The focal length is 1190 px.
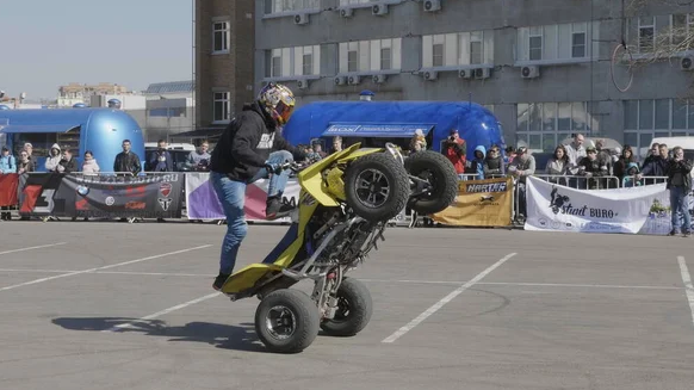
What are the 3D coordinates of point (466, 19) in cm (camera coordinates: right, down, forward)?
(543, -795, 5414)

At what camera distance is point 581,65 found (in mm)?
50636

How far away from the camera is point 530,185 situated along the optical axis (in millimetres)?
24063

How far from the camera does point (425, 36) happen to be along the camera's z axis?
184 feet

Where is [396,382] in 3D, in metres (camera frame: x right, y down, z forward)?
(0.32, 1.22, 7.81)

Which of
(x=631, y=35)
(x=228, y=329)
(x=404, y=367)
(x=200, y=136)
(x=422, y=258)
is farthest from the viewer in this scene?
(x=200, y=136)

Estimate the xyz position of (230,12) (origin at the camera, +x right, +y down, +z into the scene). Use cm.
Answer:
(-632, -992, 6489)

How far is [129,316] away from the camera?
10.9m

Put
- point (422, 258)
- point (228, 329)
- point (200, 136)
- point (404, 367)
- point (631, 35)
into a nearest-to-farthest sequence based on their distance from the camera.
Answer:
point (404, 367)
point (228, 329)
point (422, 258)
point (631, 35)
point (200, 136)

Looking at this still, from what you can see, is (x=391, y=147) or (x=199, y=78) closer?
(x=391, y=147)

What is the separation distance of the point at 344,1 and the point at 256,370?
5194cm

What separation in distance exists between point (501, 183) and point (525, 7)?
29.3 metres

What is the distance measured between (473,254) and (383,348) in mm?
8982

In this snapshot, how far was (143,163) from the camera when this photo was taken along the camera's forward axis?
113 feet

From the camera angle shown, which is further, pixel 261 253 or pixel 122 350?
pixel 261 253

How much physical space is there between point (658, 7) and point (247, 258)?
34.1 meters

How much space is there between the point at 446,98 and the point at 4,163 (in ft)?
94.1

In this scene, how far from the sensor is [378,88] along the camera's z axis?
2278 inches

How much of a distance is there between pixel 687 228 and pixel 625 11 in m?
26.7

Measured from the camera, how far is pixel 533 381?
25.8 ft

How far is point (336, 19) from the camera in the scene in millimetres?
59611

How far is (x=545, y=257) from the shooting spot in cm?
1755

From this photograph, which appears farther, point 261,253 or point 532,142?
point 532,142
